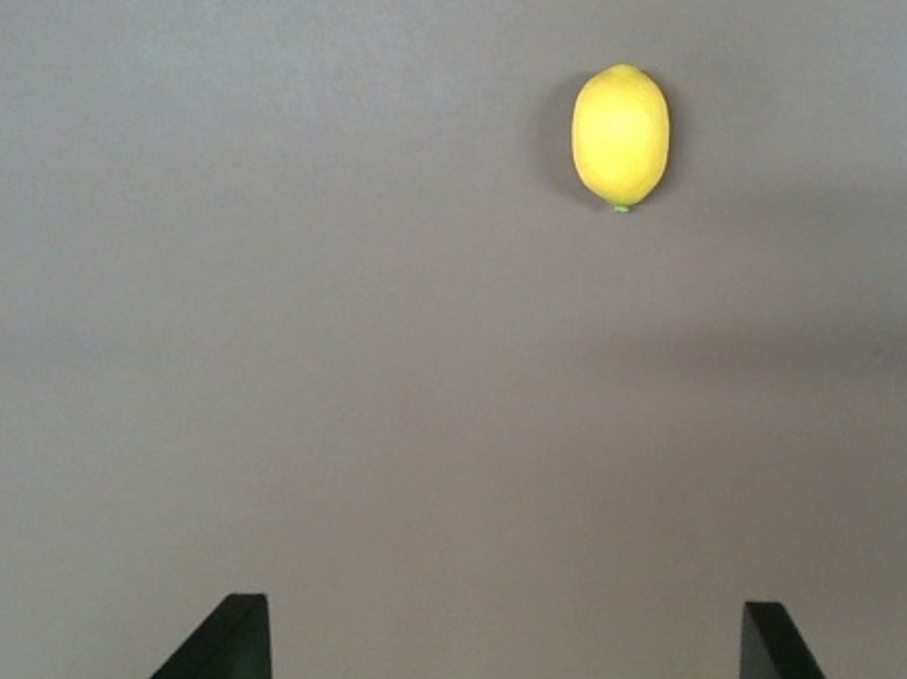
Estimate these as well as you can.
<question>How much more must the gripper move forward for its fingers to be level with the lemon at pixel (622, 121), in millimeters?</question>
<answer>Roughly 343 mm</answer>
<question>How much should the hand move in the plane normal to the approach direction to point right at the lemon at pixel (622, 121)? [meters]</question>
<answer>Right: 0.05 m, up: 0.17 m</answer>
